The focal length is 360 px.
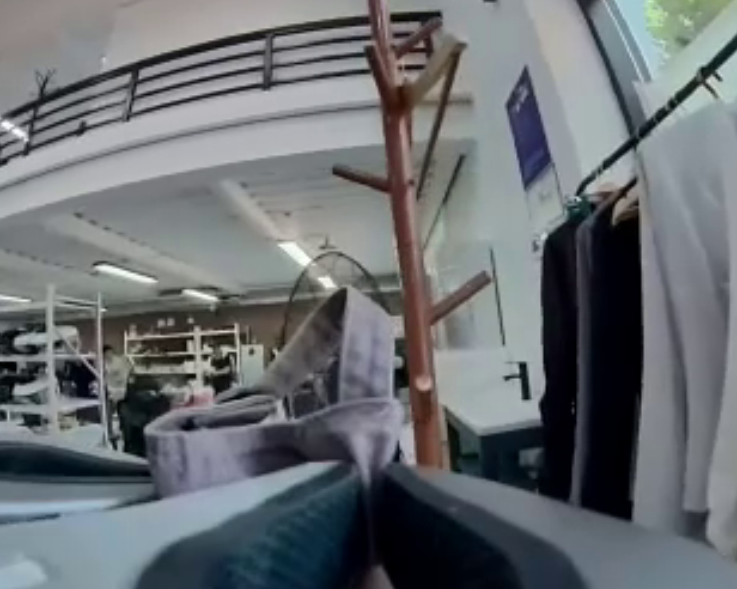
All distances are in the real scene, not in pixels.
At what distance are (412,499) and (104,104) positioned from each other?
3837 mm

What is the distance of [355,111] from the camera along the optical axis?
2199mm

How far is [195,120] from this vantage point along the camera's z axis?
2203 millimetres

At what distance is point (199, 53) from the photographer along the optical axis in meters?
2.548

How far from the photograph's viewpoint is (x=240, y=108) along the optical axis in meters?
2.189

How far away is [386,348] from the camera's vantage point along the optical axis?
123 mm

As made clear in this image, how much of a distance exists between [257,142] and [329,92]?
574 mm

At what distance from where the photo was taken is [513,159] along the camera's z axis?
1.584 m

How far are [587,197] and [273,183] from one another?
2.747 meters

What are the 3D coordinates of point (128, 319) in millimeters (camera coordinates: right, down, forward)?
(-3465, 376, 4682)

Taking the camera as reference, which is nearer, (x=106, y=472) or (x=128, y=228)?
(x=106, y=472)

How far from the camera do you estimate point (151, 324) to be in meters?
4.649

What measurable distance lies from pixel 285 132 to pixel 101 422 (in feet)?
9.431

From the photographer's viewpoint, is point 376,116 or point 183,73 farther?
point 183,73

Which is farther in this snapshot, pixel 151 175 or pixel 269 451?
pixel 151 175

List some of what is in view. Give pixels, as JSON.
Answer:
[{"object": "back strap", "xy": [336, 343]}]

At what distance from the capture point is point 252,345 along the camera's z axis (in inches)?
182.60

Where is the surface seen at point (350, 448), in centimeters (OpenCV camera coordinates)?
(-0.6, 4.8, 10.7)
